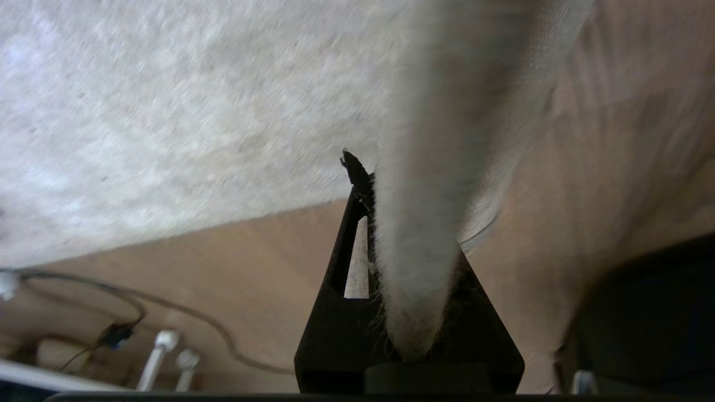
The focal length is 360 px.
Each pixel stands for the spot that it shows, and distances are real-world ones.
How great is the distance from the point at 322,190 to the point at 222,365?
3.277 ft

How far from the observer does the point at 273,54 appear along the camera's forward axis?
311 mm

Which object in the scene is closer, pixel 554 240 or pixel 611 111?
pixel 611 111

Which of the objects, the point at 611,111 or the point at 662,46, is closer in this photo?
the point at 662,46

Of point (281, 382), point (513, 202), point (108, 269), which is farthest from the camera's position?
point (281, 382)

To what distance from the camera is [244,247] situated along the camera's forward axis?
584 mm

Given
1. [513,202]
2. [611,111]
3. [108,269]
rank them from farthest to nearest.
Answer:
[108,269], [513,202], [611,111]

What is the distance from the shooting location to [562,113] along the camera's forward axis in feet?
1.125

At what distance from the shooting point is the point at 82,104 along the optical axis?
36.9 cm

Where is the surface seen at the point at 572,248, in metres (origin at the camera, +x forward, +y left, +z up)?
(0.510, -0.302, -0.061)

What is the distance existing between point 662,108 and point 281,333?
834mm

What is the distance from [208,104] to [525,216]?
15.64 inches

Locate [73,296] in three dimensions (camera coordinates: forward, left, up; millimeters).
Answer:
(824, 660, -209)

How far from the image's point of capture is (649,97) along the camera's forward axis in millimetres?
324

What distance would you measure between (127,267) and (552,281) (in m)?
0.759

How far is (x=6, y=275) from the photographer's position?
715mm

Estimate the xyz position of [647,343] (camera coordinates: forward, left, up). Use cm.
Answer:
(47.1, -37.9, -18.2)

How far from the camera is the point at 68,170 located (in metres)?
0.455

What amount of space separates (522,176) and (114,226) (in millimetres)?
585

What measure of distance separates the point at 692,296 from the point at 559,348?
38.5 cm

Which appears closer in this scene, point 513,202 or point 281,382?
point 513,202

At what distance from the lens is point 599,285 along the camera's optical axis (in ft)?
1.904

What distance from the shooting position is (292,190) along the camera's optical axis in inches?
17.78
